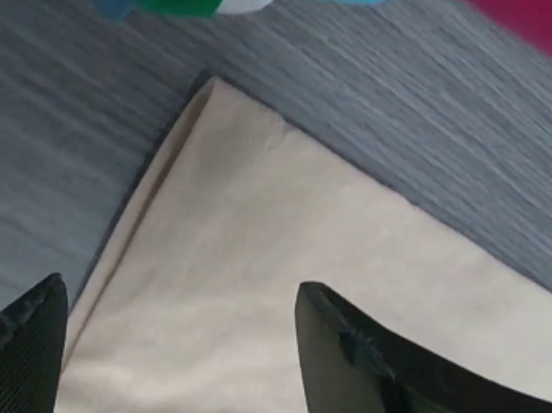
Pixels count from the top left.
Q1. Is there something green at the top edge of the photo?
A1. Yes, part of something green shows at the top edge.

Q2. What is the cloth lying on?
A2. The cloth is lying on a grey surface with a streaky, wood-like grain.

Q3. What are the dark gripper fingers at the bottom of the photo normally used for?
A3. Grasping and holding objects.

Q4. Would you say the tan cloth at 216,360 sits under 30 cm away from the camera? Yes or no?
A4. yes

